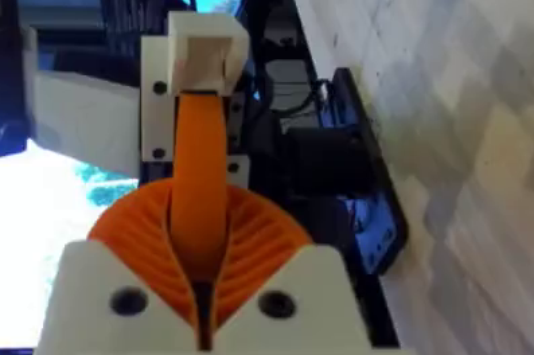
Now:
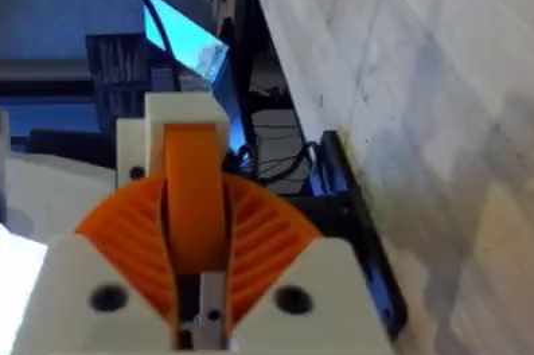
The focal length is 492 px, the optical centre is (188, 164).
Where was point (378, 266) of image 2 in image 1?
[383, 190]
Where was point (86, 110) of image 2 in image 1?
hidden
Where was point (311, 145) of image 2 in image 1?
[323, 83]
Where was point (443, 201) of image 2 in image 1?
[448, 126]
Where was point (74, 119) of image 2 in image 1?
hidden
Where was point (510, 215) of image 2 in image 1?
[509, 134]
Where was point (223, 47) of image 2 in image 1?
out of view
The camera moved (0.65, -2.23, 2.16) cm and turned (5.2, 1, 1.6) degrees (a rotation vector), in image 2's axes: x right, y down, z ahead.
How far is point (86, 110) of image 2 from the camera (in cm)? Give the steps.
Match in image 1: hidden, so can't triangulate
Depth by eye: about 322.3 cm
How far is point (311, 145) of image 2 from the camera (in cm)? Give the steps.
Match in image 1: (323, 83)
Lens distortion: small
Corrected for the turn = (323, 83) rotated by (-5.2, -1, -1.6) degrees = (311, 125)
Parallax in y = 125 - 145 = -20 px
Pixels from centre = 125 - 164 = -39 px
Depth = (focal length * move down - pixels from centre * move ahead) / parallax = (492 * (-2.23) - (-39) * 2.16) / (-20) = (-1097.16 - (-84.24)) / (-20) = -1012.92 / (-20) = 50.6 cm
